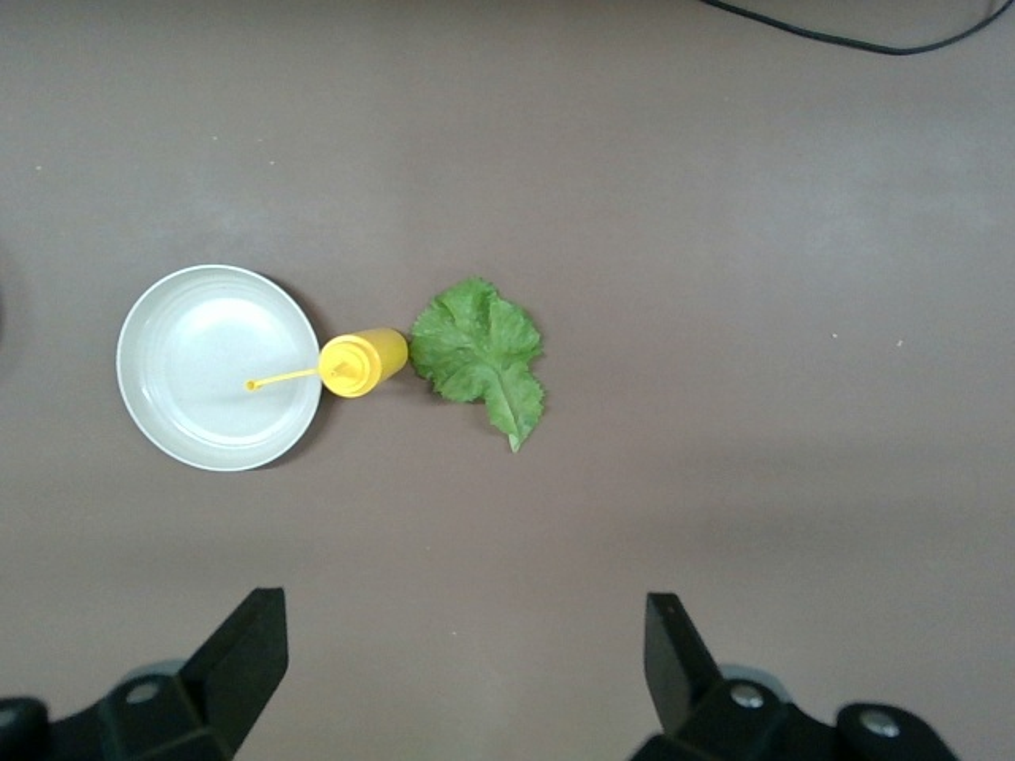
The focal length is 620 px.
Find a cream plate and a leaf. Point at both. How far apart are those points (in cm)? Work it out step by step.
Cream plate: at (213, 325), depth ≈ 59.6 cm
Leaf: at (478, 341), depth ≈ 58.9 cm
Offset in the image plane ≈ 26.0 cm
Depth offset = 59.6 - 58.9 = 0.7 cm
Total distance = sqrt(offset in the image plane^2 + depth offset^2) = sqrt(26.0^2 + 0.7^2) = 26.0 cm
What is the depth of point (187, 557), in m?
0.632
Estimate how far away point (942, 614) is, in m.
0.632
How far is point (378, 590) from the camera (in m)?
0.635
